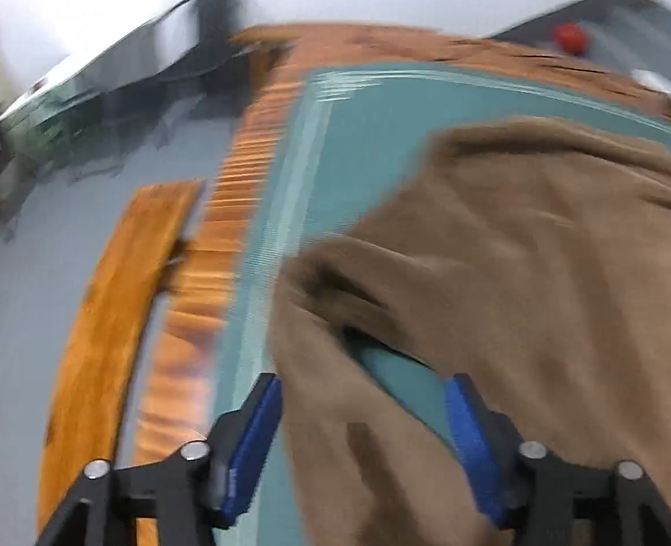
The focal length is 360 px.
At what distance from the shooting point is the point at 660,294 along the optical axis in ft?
0.639

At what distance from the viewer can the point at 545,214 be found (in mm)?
230

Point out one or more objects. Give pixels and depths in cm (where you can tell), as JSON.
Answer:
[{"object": "wooden worktop", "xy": [220, 219], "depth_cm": 29.9}, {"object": "grey floor", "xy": [25, 300]}, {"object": "wooden bench", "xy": [110, 323], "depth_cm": 61.3}, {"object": "green mat", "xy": [278, 219], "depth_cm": 29.1}, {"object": "brown fleece garment", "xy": [572, 266], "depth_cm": 21.5}]

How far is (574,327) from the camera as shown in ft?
0.653

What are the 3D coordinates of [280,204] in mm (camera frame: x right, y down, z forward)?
(-48, -59, 299)

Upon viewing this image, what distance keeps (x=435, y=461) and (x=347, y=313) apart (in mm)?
97

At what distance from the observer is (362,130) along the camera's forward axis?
33.8 cm

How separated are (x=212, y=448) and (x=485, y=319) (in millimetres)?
176

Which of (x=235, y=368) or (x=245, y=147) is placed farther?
(x=245, y=147)

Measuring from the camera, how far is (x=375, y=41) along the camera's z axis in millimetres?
449

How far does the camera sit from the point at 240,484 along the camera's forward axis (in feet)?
0.227

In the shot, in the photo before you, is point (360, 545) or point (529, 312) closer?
point (360, 545)

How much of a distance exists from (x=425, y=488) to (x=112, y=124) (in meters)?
2.111

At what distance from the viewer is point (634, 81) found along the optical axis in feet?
1.262

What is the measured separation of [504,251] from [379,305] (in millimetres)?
97

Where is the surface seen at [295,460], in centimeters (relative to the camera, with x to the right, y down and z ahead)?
(-2.3, 9.9, 16.8)

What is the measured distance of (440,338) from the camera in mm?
197

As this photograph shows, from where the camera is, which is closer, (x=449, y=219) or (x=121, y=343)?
(x=449, y=219)
